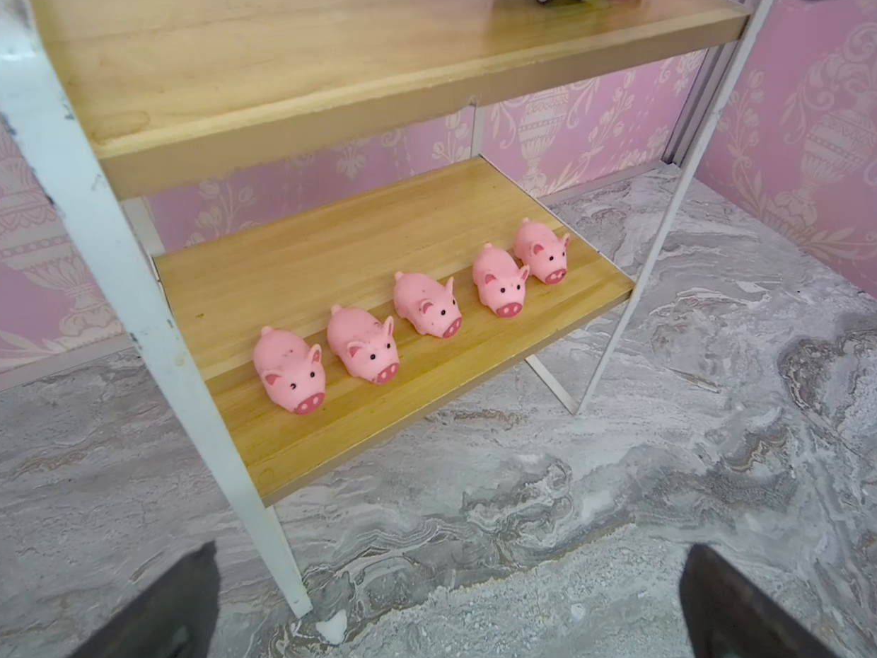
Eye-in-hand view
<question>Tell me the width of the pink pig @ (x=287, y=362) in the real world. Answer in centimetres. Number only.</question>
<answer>4</answer>
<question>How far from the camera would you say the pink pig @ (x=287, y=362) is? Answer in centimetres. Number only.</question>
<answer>25</answer>
